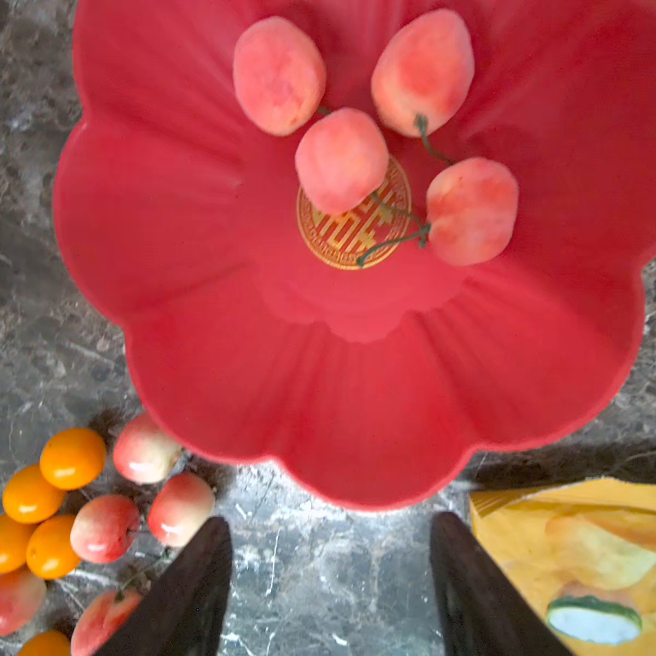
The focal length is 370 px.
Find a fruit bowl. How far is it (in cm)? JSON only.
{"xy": [301, 361], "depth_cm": 19.7}
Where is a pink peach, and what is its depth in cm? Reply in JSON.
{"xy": [425, 66], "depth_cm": 14.3}
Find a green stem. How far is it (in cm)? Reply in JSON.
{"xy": [421, 119], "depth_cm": 15.8}
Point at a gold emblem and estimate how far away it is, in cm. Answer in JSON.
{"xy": [338, 238], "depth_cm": 19.6}
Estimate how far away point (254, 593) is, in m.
0.237
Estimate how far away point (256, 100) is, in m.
0.160
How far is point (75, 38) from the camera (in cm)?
15.2
